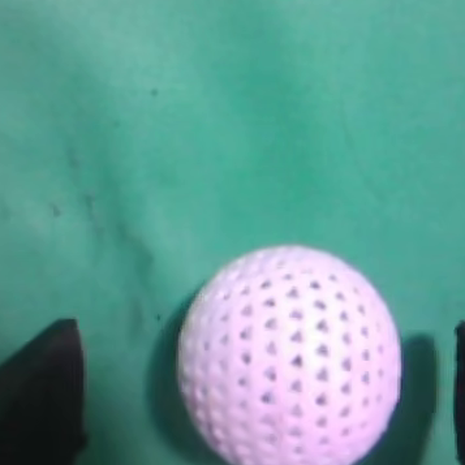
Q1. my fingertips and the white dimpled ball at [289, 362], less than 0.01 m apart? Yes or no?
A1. No

